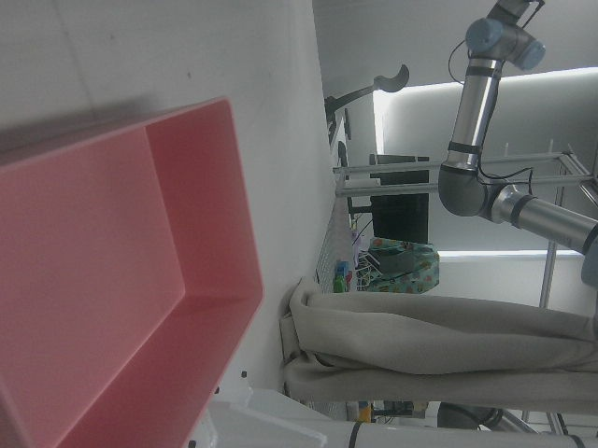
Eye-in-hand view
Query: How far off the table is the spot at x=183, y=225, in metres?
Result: 0.020 m
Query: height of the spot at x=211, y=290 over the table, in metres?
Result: 0.037 m
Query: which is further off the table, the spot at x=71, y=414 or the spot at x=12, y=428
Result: the spot at x=12, y=428
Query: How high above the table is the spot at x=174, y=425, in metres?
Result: 0.086 m
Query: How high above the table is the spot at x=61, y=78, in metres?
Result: 0.000 m
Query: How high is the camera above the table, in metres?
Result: 0.275 m
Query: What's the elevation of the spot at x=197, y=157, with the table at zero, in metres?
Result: 0.057 m
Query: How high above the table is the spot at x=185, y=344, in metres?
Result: 0.047 m
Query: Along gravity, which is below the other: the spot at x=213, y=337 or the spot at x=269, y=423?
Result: the spot at x=213, y=337
